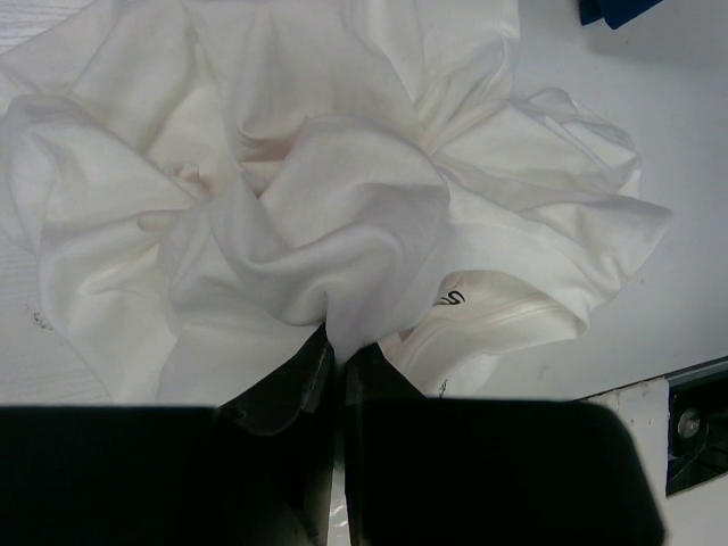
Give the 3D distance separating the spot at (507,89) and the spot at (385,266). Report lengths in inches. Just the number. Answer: 9.4
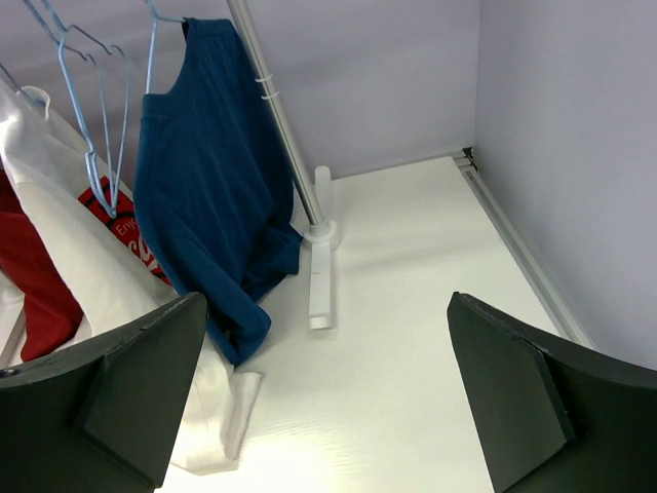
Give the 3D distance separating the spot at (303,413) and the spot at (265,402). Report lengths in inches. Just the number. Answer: 2.0
